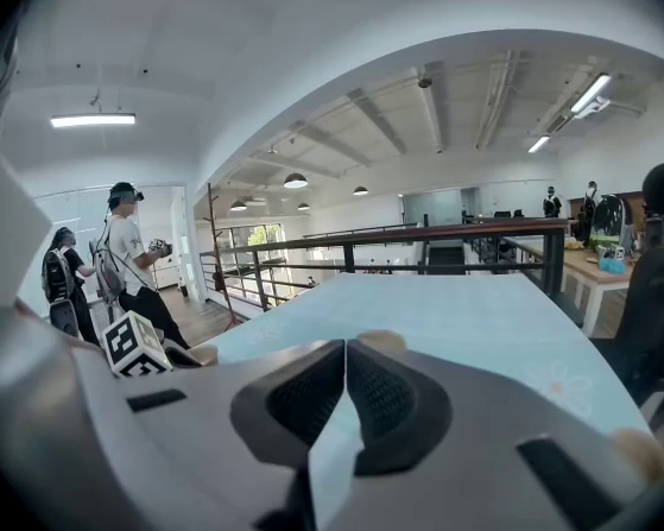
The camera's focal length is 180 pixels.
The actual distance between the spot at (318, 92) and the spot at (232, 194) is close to 543 centimetres.
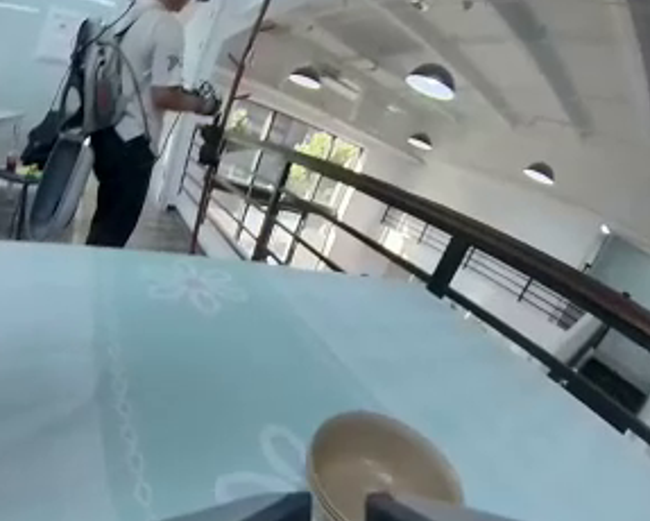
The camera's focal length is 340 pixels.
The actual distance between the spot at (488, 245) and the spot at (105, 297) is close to 95 centimetres.
